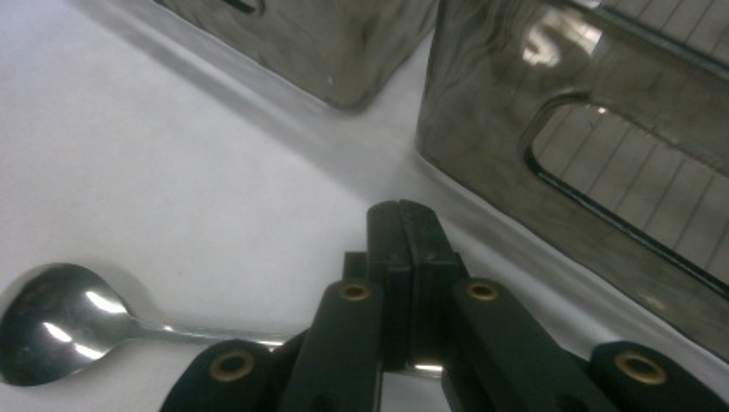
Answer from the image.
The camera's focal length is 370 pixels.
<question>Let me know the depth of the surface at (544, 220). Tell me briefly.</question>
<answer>The camera is 4.4 in from the surface at (544, 220).</answer>
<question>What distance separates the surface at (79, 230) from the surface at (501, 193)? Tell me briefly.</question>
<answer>The distance is about 5.8 in.</answer>
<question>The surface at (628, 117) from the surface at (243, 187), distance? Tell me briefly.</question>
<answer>About 4.6 in, straight-line.</answer>
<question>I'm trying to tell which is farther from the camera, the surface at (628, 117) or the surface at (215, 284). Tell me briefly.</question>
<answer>The surface at (215, 284) is farther.</answer>
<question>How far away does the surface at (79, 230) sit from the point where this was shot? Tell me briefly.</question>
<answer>5.2 in.</answer>
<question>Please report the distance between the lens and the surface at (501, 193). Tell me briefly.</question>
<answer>It's roughly 4.6 in from the lens.</answer>
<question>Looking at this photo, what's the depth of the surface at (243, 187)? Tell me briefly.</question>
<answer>Its depth is about 5.4 in.</answer>
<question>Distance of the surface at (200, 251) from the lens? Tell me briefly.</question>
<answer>Estimated at 5.1 in.</answer>
